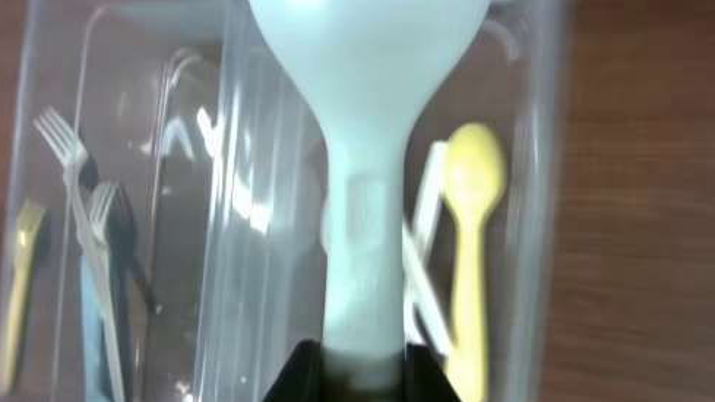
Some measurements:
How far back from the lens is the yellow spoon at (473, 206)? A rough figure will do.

Approx. 0.27 metres

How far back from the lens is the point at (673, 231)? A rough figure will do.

Approx. 0.24 metres

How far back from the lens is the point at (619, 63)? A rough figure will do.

Approx. 0.25 metres

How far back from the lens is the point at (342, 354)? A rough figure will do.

Approx. 0.09 metres

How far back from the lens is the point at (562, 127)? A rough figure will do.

Approx. 0.26 metres

